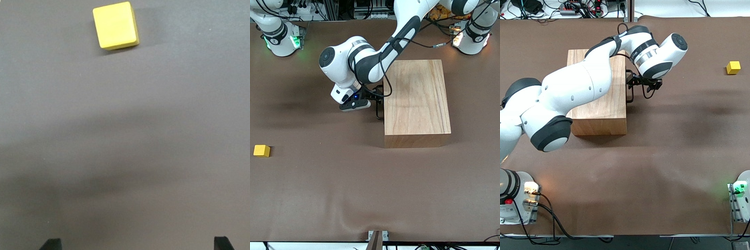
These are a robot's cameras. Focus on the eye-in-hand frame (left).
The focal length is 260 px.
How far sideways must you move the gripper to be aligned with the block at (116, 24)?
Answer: 0.039m left
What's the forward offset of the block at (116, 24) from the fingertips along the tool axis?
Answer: 0.201m
